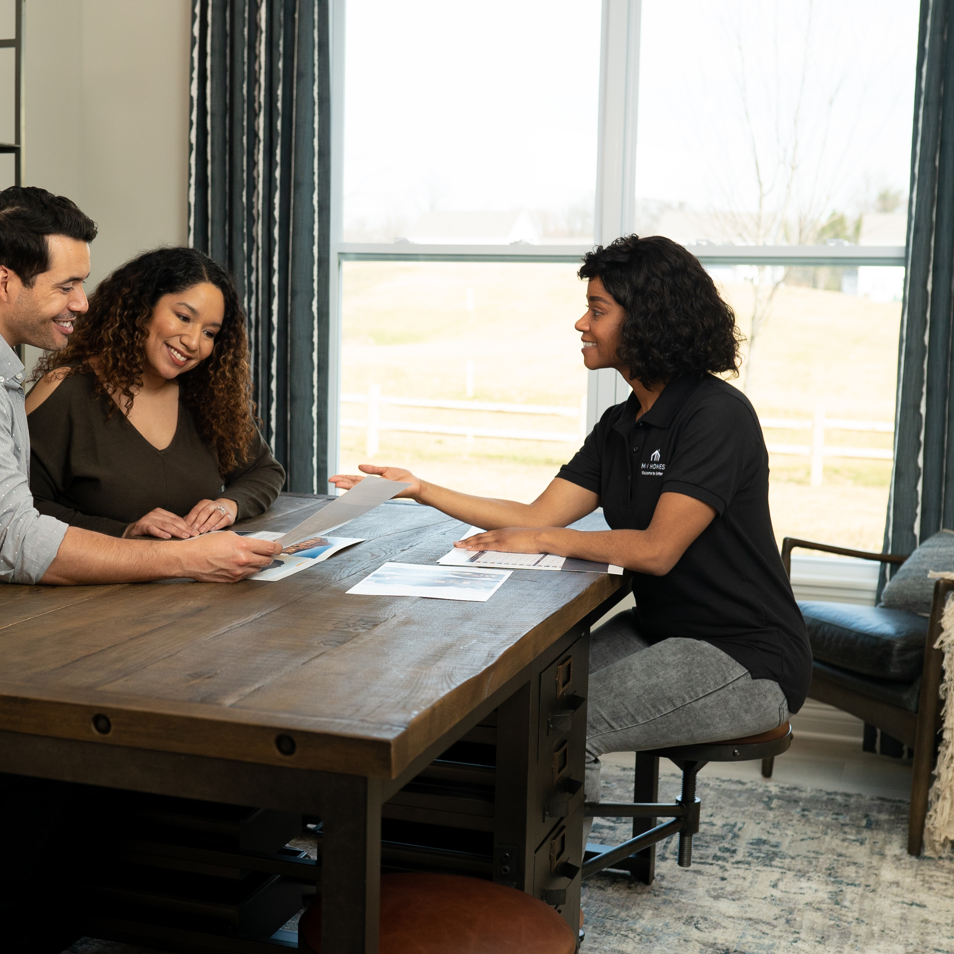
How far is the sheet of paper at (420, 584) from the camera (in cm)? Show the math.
Opposite edges: (348, 591), (511, 571)
Physical size ≈ 27.5 cm
Size in the image = √((511 - 348)² + (591 - 571)²) = 164 px
Focal length ≈ 1290 px
Depth = focal length × physical size / size in the image = 1290 × 27.5 / 164 = 216.3 cm
